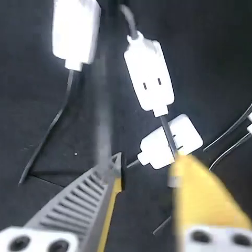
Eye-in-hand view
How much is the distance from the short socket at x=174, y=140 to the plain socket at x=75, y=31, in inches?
~4.6 inches.

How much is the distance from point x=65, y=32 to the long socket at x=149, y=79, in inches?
~3.0 inches.

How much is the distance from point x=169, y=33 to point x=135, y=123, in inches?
~3.3 inches.

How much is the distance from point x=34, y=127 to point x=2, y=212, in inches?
~4.2 inches.

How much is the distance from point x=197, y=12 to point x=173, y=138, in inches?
~4.1 inches.

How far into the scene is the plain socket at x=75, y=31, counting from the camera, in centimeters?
~18.5 centimeters.

